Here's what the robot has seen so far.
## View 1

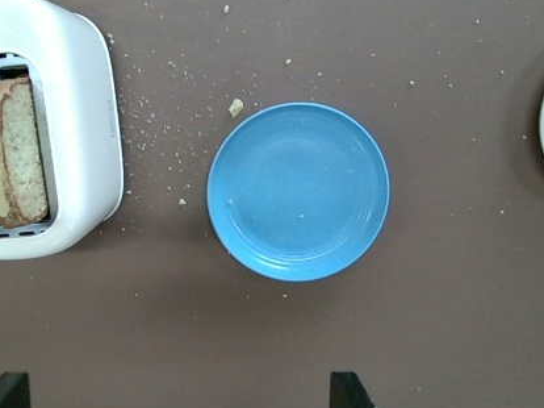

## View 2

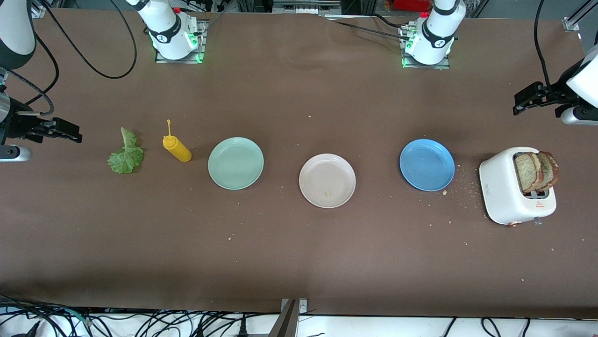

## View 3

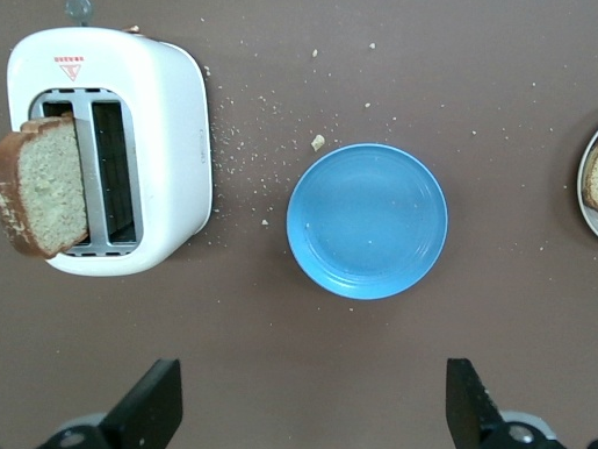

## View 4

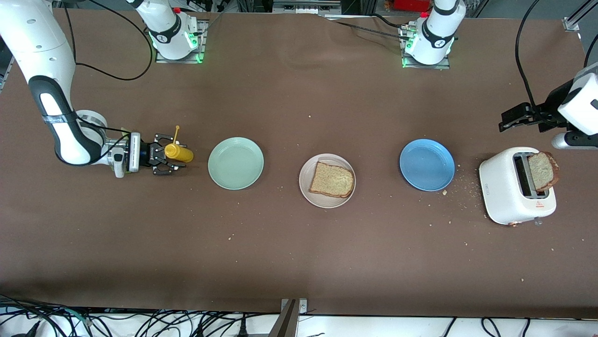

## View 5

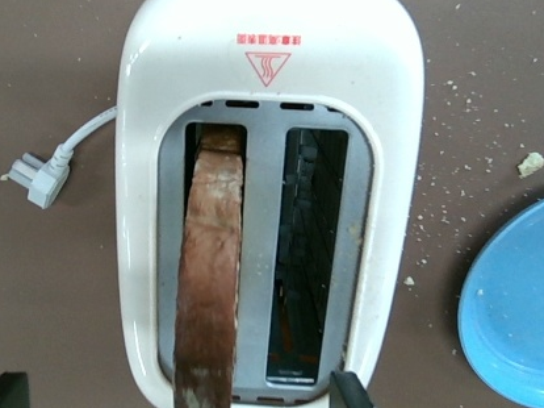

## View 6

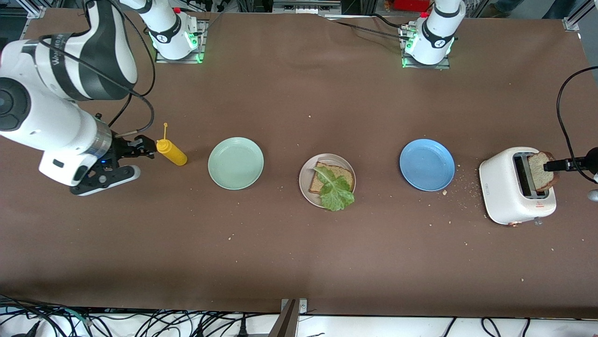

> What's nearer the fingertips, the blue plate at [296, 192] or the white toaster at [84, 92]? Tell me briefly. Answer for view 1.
It's the white toaster that's closer.
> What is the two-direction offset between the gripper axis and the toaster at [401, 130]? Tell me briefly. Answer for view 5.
Move 8.5 cm right and 8.2 cm up to align with the toaster at [401, 130].
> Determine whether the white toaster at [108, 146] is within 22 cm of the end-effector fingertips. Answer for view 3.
No
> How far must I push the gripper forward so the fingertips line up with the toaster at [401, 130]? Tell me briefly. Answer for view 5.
About 4.6 cm, forward only.
